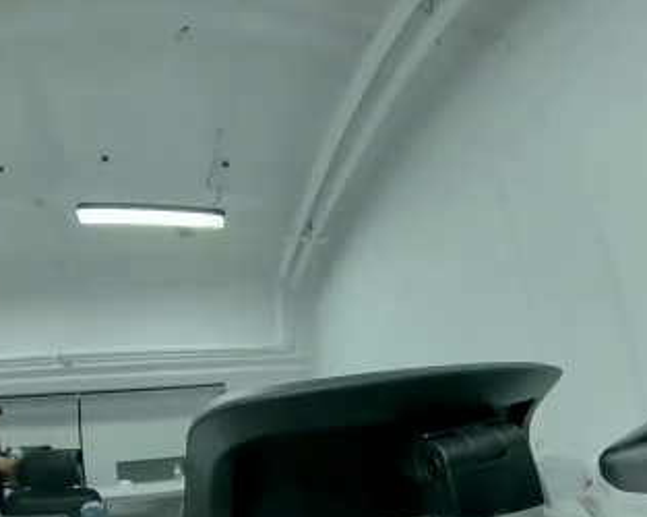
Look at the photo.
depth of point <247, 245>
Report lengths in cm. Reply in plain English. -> Point <247, 245> lies at roughly 379.3 cm from the camera.
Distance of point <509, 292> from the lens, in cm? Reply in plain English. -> Point <509, 292> sits 103.5 cm from the camera.
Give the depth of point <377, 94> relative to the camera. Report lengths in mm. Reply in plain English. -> Along the camera's viewing axis, point <377, 94> is 1837 mm out.
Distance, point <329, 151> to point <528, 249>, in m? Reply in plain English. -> As the crow flies, point <329, 151> to point <528, 249> is 1.471 m.
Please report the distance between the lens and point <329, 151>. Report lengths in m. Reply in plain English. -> Looking through the camera, point <329, 151> is about 2.127 m away.
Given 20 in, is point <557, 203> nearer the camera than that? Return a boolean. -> false
